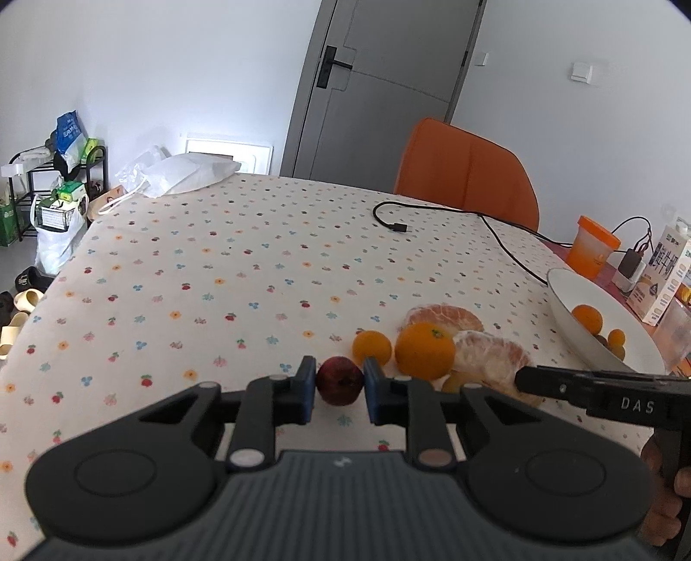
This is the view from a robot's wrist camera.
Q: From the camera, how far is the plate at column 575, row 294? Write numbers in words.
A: Thirty-five centimetres
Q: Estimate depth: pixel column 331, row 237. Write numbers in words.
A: Thirty-four centimetres
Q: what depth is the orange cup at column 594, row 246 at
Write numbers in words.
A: Forty-six centimetres
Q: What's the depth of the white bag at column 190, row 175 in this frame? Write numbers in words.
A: Thirty-four centimetres
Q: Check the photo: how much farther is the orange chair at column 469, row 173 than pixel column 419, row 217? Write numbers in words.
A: Thirty-two centimetres
